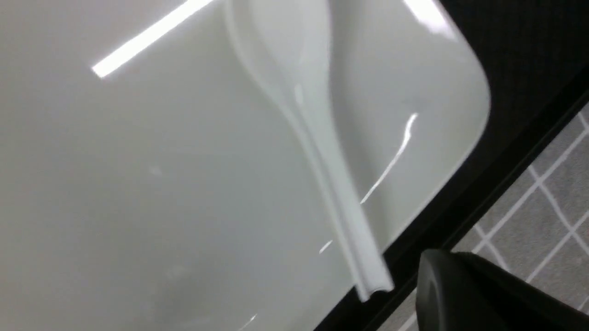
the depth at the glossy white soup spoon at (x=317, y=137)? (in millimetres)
195 millimetres
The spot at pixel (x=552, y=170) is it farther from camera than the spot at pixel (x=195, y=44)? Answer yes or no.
yes
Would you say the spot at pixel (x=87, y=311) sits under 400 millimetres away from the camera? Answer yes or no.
yes
